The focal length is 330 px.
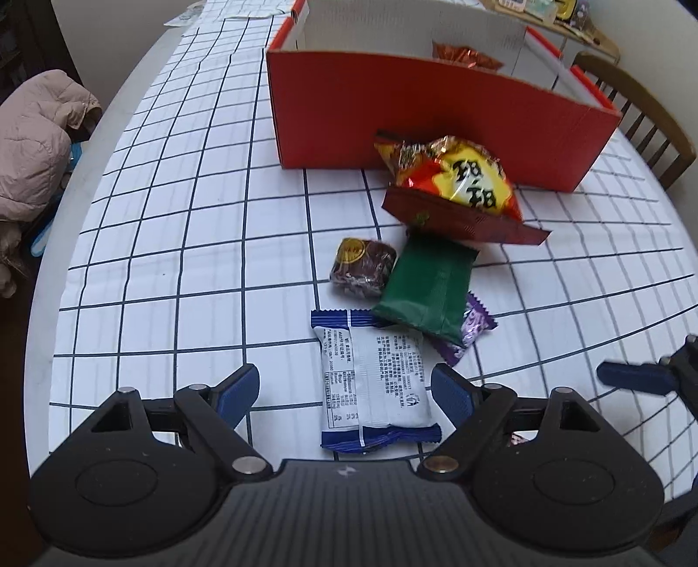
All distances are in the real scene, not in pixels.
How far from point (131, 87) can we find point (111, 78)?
2.530 ft

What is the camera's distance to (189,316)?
0.198 meters

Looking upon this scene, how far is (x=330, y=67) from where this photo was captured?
0.169m

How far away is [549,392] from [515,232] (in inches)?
4.33

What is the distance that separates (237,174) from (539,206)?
0.269 meters

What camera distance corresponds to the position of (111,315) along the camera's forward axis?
0.640 ft

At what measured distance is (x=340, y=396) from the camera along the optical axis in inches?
6.52

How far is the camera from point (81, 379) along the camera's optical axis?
0.173 meters

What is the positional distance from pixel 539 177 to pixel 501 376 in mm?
189

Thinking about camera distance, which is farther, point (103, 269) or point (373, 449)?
point (103, 269)

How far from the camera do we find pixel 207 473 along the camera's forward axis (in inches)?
2.16

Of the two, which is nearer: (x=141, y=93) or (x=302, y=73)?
(x=302, y=73)

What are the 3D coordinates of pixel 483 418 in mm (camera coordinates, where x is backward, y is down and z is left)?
(-79, 35, -38)

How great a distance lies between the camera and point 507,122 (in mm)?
196

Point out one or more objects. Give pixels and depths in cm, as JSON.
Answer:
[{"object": "red cardboard box", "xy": [419, 114], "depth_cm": 20.1}, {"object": "maroon packet", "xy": [458, 220], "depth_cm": 18.6}, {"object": "yellow-red snack bag", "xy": [458, 175], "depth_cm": 18.0}, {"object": "green packet", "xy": [425, 290], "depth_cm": 18.3}]

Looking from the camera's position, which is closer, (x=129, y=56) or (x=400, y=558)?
(x=400, y=558)

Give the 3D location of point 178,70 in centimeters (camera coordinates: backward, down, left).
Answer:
(-35.9, -33.2, 25.2)

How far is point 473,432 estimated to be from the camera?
0.072m
